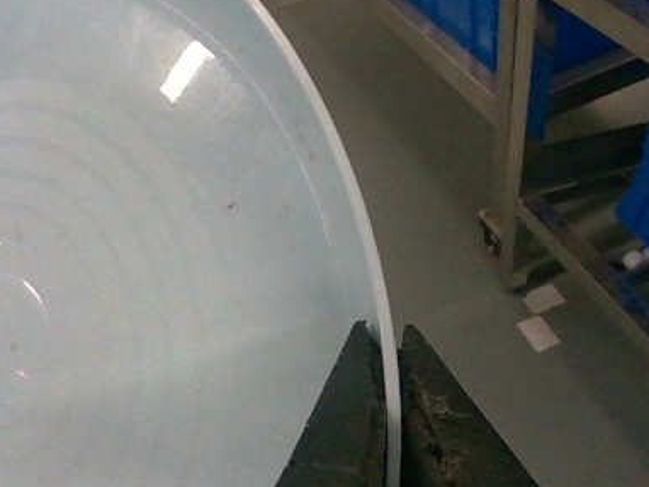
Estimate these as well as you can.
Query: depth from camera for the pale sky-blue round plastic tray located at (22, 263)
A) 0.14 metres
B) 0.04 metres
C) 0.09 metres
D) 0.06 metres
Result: A
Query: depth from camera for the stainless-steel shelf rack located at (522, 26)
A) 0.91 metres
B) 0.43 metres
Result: A
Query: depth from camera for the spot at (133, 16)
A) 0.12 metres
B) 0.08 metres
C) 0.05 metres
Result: A
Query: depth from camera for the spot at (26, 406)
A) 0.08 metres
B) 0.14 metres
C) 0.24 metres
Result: B
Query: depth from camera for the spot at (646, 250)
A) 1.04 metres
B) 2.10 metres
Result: A
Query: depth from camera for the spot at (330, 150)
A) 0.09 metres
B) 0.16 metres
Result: A
